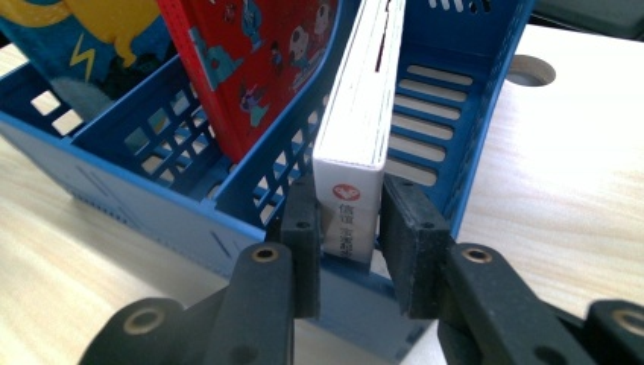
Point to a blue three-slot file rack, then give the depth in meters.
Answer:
(152, 198), 0.134 meters

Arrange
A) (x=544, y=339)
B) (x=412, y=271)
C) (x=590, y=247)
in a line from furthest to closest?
(x=590, y=247) > (x=412, y=271) > (x=544, y=339)

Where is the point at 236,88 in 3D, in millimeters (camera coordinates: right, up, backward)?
(-52, 58, -203)

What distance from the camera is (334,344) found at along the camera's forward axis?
0.171m

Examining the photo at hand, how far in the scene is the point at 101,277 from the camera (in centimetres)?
20.2

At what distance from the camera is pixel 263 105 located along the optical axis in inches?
9.21

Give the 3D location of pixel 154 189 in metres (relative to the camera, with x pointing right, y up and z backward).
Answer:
(-0.065, -0.002, -0.127)

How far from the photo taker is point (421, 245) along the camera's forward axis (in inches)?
2.84

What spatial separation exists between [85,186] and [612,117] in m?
0.370

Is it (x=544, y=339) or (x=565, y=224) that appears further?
(x=565, y=224)

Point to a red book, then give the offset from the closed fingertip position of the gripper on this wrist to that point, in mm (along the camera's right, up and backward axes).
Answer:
(251, 61), offset (-52, 84, -94)

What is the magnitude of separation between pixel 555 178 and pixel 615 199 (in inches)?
1.39

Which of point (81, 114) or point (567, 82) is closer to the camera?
point (81, 114)

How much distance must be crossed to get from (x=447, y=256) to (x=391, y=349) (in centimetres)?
9.1

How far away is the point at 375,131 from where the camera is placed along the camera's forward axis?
80mm

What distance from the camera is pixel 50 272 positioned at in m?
0.206

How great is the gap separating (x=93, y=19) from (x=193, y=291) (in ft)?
0.578

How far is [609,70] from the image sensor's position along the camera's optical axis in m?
0.289

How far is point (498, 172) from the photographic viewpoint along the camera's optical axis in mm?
229

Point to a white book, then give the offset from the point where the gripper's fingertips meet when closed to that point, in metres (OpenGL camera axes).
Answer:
[365, 114], offset (0.002, 0.025, 0.029)
